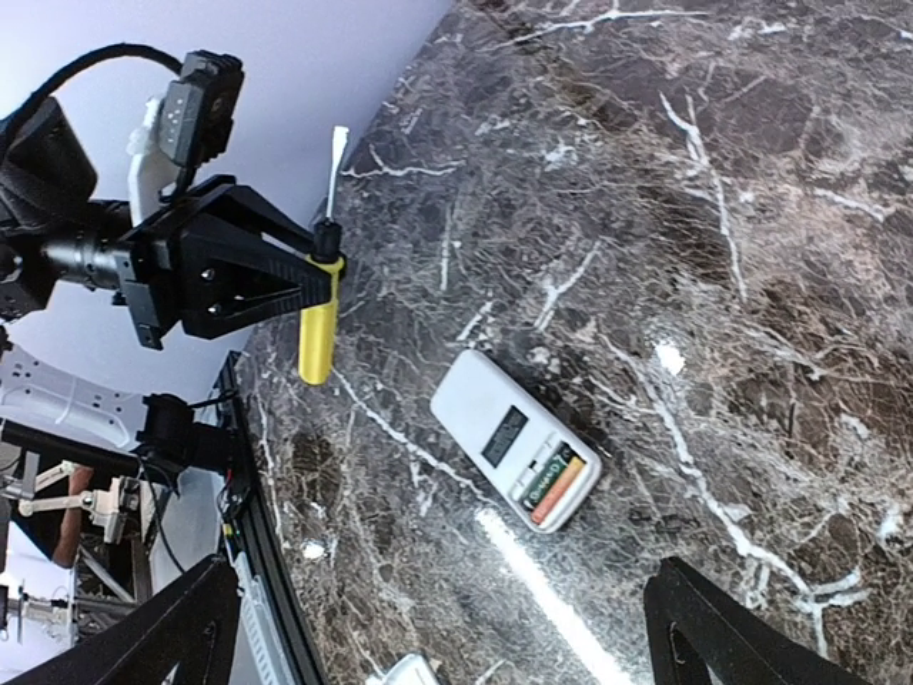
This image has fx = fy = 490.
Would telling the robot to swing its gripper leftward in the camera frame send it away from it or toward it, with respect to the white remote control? away from it
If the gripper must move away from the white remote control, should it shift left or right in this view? left
